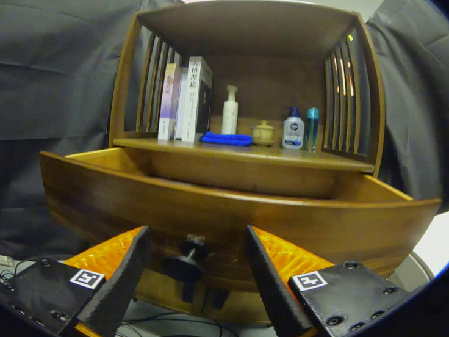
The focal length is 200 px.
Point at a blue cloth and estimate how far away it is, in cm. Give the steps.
Pixel: (225, 139)
Edge pixels: (202, 137), (252, 140)
Size in the image = √((252 − 202)² + (140 − 137)²) = 50 px
Real size ≈ 13.3 cm
Depth = focal length × real size / size in the image = 200 × 13.3 / 50 = 53.2 cm
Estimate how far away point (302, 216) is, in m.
0.13
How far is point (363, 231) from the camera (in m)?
0.12
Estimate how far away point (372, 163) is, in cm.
27.2
